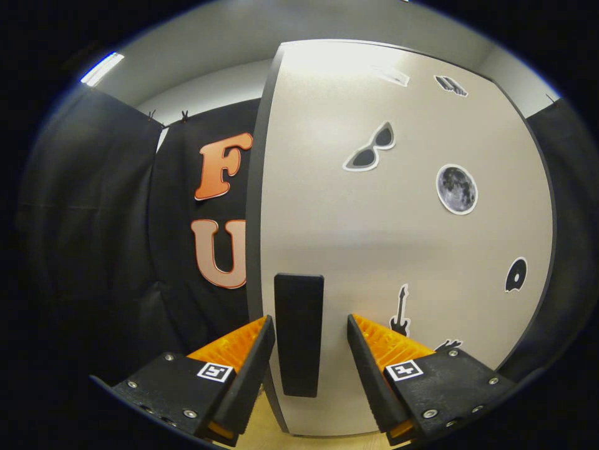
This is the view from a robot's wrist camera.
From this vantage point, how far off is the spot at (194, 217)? 80.3 cm.
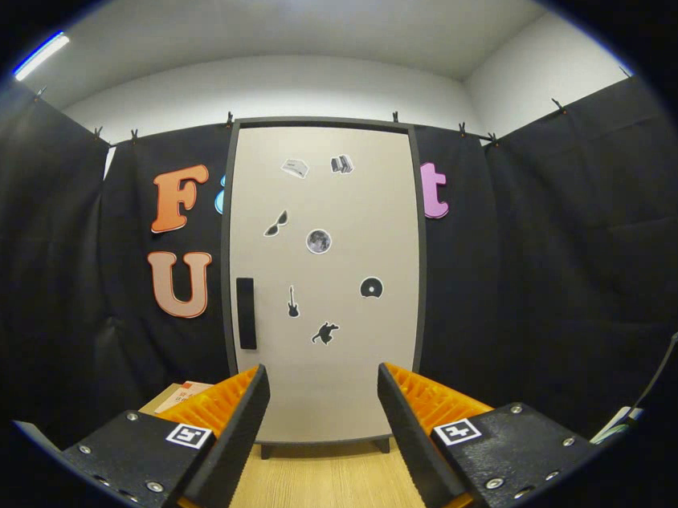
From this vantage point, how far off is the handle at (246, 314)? 44.2 cm.
